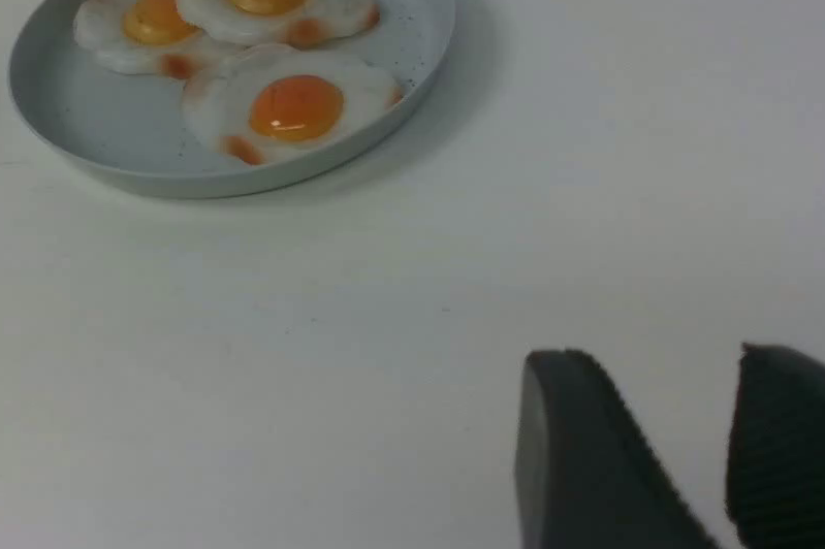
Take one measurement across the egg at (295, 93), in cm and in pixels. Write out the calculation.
Real span ≈ 7.8 cm
Edges: (192, 133), (370, 65)
Span in the image = √((370 − 192)² + (133 − 65)²) = 191 px
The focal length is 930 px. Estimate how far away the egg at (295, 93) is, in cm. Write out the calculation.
Depth = focal length × real span / span in the image = 930 × 7.8 / 191 = 38.0 cm
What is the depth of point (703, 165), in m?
0.322
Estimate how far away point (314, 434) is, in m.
0.268
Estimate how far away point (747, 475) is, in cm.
10.5
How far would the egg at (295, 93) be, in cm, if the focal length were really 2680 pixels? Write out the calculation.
Depth = focal length × real span / span in the image = 2680 × 7.8 / 191 = 109.4 cm
